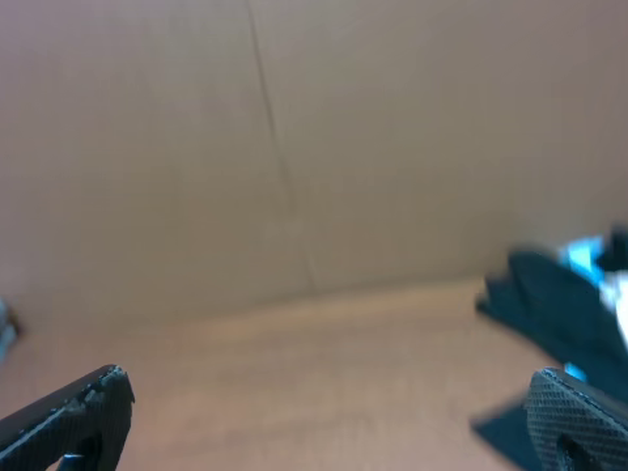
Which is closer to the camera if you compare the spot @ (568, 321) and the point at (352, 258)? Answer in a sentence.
The spot @ (568, 321) and the point at (352, 258) differ in depth, and the closer of them is the spot @ (568, 321).
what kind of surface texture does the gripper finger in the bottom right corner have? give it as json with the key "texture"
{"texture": "ridged"}
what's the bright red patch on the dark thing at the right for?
there's no bright red patch there, the bright patch on it is blue.
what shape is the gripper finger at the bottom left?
it's a long wedge that narrows to a blunt, rounded tip.
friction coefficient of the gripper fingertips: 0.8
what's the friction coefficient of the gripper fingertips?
the gripper fingertips have a friction coefficient of 0.8.
